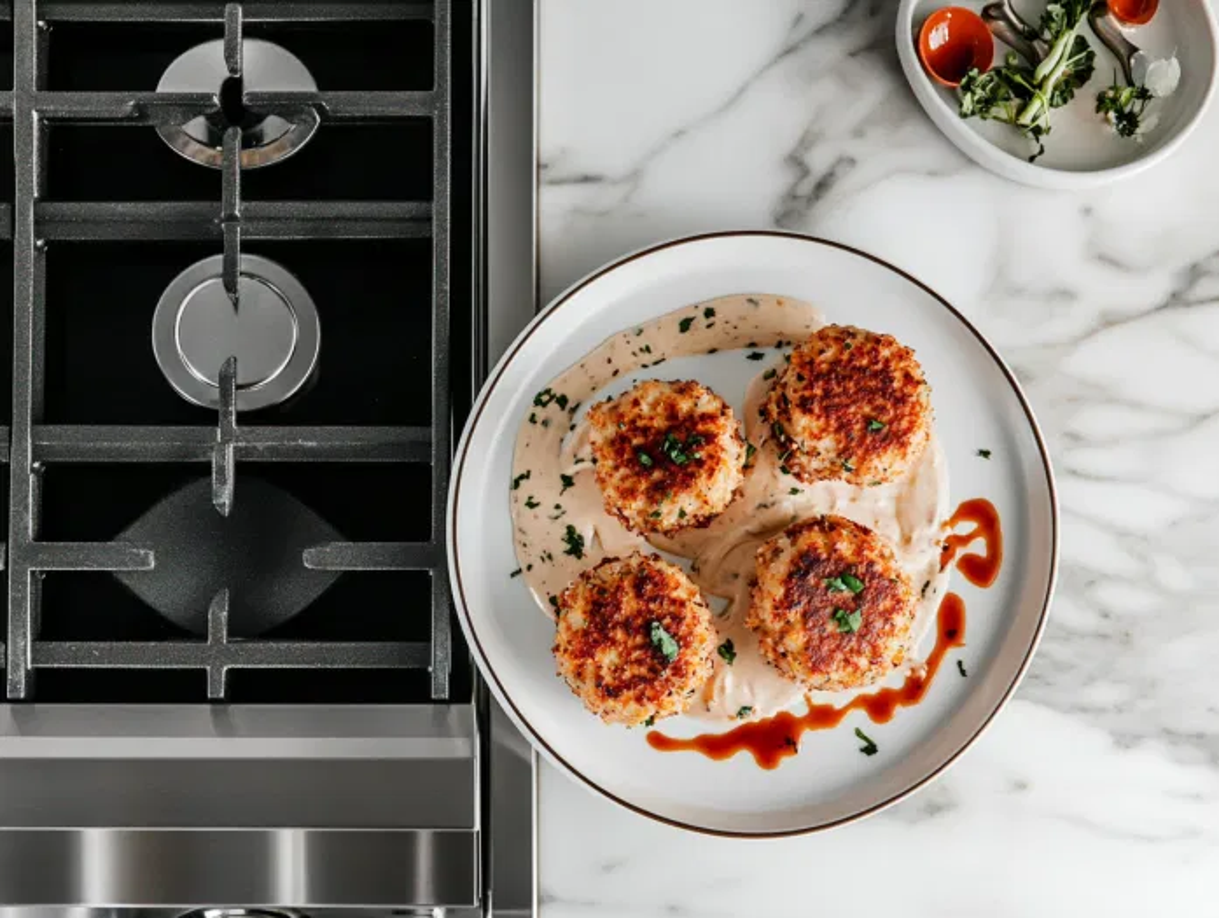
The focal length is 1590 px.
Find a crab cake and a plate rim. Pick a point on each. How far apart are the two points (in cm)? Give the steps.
Crab cake: at (831, 604), depth ≈ 69.4 cm
Plate rim: at (460, 591), depth ≈ 69.1 cm
Difference across the image ≈ 16.2 cm
Depth difference = 69.4 − 69.1 = 0.3 cm
Straight-line distance = √(difference across the image² + depth difference²) = √(16.2² + 0.3²) = 16.2 cm
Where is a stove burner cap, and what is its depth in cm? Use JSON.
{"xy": [236, 333], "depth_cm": 69.7}
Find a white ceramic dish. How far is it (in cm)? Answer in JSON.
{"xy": [831, 752], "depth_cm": 72.3}
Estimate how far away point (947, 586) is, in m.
0.73
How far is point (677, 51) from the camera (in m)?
0.73
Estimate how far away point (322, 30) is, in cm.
71.5
